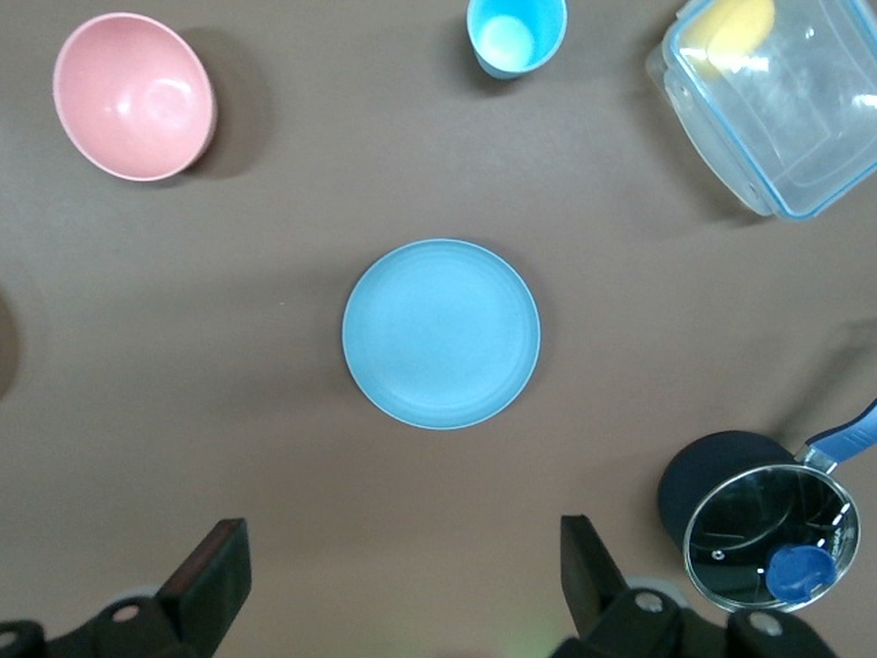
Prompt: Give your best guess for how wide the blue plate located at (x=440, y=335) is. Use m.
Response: 0.203

